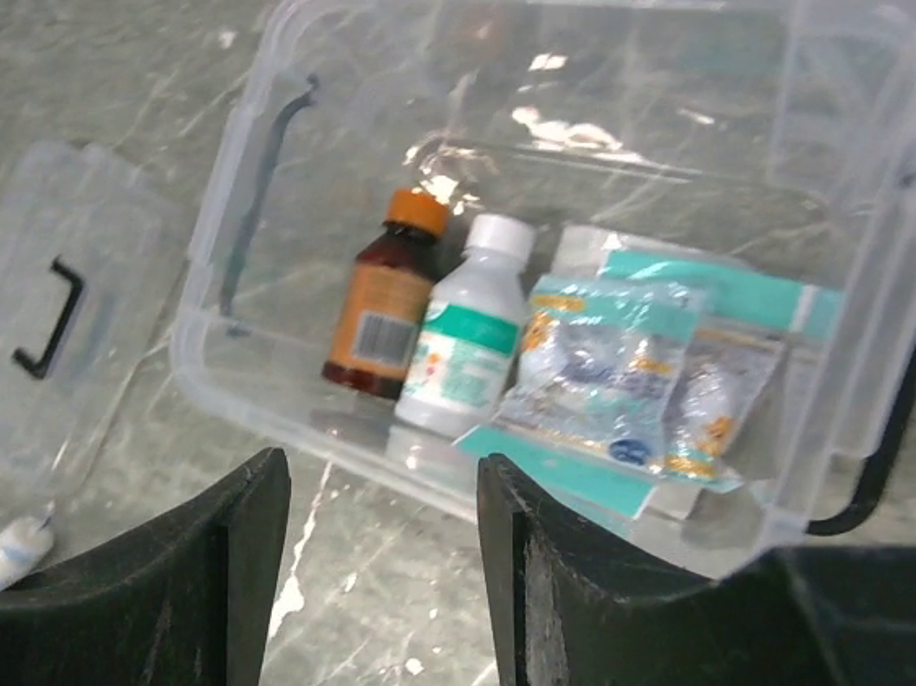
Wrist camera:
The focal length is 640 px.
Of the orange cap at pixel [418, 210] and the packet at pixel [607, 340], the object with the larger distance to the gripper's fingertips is the orange cap.
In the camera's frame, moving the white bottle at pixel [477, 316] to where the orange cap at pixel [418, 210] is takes 0.025 m to the left, 0.053 m up and 0.027 m forward.
